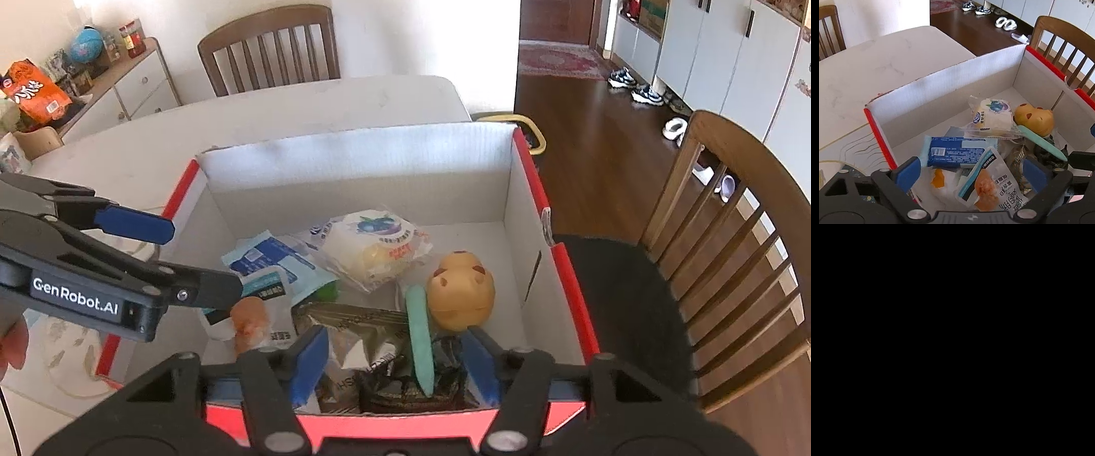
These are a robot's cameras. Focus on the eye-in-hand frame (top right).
Operator: How far is the white marble table @ column 849, row 78 from the blue packet @ column 960, row 151?
Robot: approx 32.5 cm
Operator: Do you think the yellow toy @ column 1033, row 119 or the white marble table @ column 849, row 78 is closer to the camera?
Robot: That's the yellow toy.
Operator: If I'm looking through this camera, how far away is the blue packet @ column 960, row 151?
Robot: It's about 23.0 cm away.
Operator: For the log: distance between the yellow toy @ column 1033, row 119 and the mint green stick @ column 1041, row 142?
Robot: The distance is about 3.8 cm.
Operator: How do the point at column 1075, row 76 and the blueberry bread pack @ column 992, row 115 compare, which is closer to the camera?
Robot: The nearer one is the blueberry bread pack @ column 992, row 115.
Operator: I need to know: is the mint green stick @ column 1041, row 142 over 20 cm from the camera?
Robot: Yep
